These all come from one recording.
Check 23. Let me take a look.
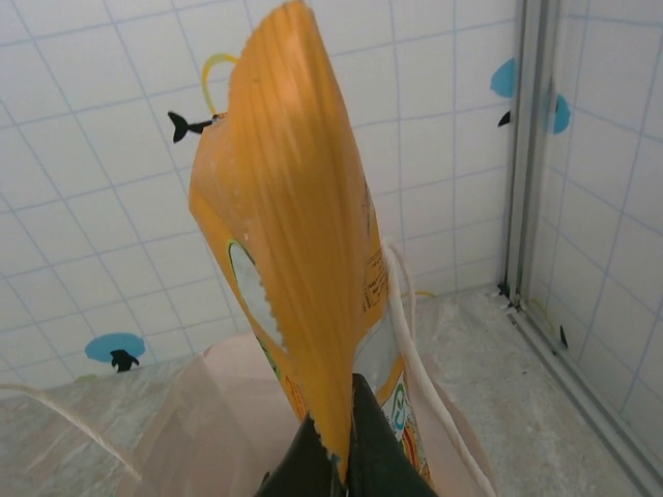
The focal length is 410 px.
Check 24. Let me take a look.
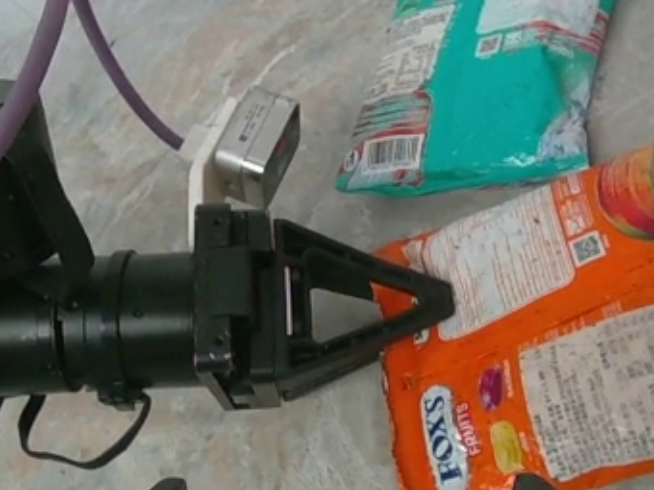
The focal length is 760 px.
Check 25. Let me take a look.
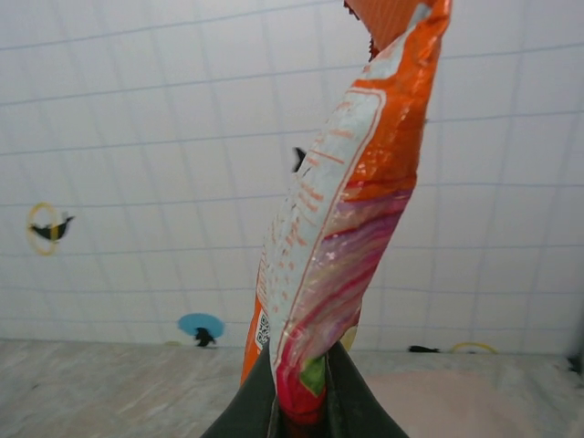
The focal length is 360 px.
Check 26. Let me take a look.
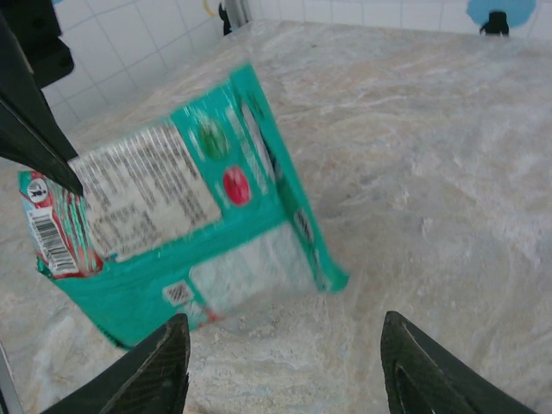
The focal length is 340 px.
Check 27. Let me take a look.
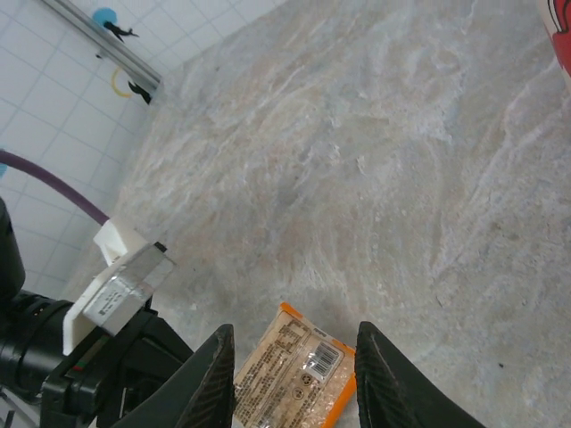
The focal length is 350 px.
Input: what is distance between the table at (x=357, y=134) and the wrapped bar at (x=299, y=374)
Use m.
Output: 0.237 meters
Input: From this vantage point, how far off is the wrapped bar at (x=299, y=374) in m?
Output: 0.238 meters
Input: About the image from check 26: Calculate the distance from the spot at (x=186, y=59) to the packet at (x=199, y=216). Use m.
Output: 0.672 meters
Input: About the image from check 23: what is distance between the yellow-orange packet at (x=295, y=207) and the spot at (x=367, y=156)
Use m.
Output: 0.473 meters
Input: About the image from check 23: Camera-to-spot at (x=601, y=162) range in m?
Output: 0.422 meters
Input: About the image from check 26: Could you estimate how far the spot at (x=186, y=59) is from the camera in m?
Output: 0.719 meters
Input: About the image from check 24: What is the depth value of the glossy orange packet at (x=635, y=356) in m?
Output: 0.251 meters
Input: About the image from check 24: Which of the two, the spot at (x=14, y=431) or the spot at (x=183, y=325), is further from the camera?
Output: the spot at (x=14, y=431)
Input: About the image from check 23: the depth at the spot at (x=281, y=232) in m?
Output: 0.065 meters
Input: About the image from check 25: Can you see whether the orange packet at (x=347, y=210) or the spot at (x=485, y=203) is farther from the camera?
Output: the spot at (x=485, y=203)
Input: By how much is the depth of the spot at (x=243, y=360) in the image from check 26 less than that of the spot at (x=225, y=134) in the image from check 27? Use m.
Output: 0.286 meters
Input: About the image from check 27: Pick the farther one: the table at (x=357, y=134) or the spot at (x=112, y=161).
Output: the spot at (x=112, y=161)
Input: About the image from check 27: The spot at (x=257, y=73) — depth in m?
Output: 0.558 meters
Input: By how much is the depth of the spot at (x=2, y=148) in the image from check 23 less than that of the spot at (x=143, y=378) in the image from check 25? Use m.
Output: 0.143 meters
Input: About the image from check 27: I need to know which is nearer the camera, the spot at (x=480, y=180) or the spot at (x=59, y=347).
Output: the spot at (x=59, y=347)
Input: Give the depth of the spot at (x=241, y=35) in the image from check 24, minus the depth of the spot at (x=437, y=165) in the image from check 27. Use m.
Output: 0.285 meters
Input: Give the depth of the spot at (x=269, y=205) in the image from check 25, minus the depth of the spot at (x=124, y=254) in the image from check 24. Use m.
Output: 0.230 meters
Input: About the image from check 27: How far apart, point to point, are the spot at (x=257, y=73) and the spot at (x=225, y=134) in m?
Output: 0.115 meters
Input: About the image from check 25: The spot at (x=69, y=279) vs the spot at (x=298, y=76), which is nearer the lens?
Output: the spot at (x=298, y=76)
